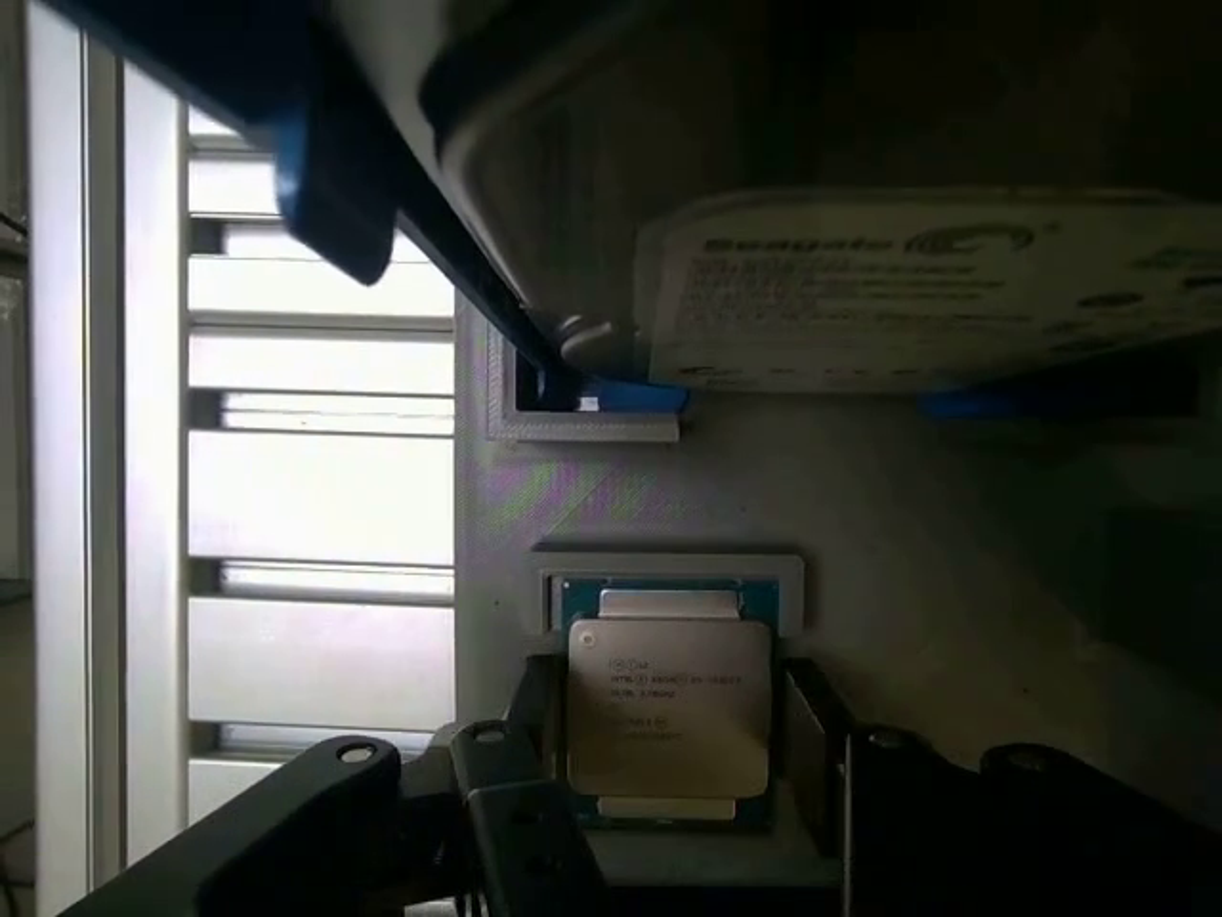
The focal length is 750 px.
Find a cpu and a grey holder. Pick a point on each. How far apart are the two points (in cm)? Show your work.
Cpu: pixel (671, 703), depth ≈ 15.1 cm
Grey holder: pixel (669, 566), depth ≈ 15.7 cm
Gap in the image plane ≈ 2.7 cm
Depth gap = 15.7 - 15.1 = 0.6 cm
Straight-line distance = sqrt(gap in the image plane^2 + depth gap^2) = sqrt(2.7^2 + 0.6^2) = 2.8 cm
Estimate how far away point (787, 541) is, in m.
0.165
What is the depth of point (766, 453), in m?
0.164
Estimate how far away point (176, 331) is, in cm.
17.4
